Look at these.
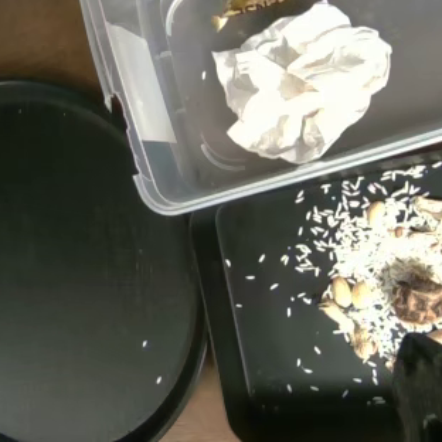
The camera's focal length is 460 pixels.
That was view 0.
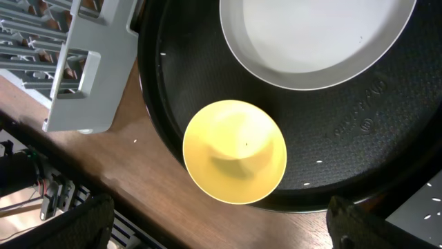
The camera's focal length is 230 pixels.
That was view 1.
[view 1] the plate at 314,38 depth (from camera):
24.9cm
